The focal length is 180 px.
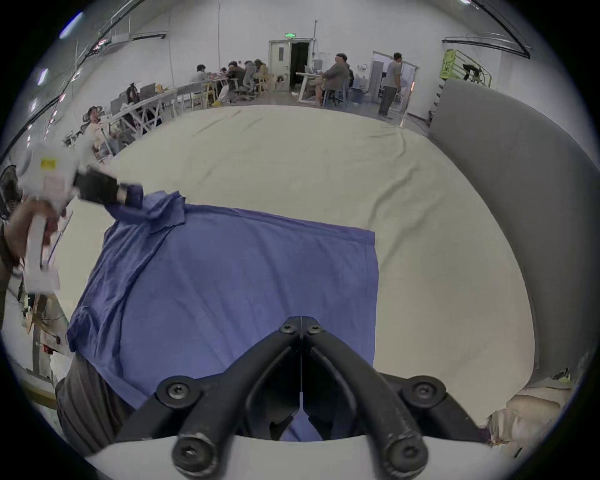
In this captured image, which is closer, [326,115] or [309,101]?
[326,115]

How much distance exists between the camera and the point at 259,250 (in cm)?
26.8

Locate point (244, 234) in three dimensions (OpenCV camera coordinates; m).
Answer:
(-0.092, -0.010, 0.286)

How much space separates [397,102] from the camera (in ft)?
15.00

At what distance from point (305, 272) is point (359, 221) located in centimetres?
15.7

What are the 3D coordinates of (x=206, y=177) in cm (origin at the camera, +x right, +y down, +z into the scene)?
(-24.2, -16.3, 40.0)

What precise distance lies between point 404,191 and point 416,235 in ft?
0.53

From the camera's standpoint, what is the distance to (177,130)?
2.299ft

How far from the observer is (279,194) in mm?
366

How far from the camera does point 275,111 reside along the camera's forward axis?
841mm

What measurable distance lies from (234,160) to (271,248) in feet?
1.10

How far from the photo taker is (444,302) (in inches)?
9.04

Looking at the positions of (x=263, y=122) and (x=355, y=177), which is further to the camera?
(x=263, y=122)

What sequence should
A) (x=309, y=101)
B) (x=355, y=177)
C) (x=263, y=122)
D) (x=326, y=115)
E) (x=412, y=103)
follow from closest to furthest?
(x=355, y=177) → (x=263, y=122) → (x=326, y=115) → (x=309, y=101) → (x=412, y=103)

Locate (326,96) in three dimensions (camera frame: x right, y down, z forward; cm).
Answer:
(58.3, -315.9, 305.6)

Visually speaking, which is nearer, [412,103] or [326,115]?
[326,115]

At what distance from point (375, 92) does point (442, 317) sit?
7354mm

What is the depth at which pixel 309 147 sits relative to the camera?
52.4 cm

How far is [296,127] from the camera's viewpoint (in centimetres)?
65.1

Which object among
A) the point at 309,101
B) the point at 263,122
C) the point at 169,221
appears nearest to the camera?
the point at 169,221

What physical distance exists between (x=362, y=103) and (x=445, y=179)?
18.859 ft

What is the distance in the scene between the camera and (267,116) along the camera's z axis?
2.516 feet

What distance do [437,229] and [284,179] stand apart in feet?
1.25
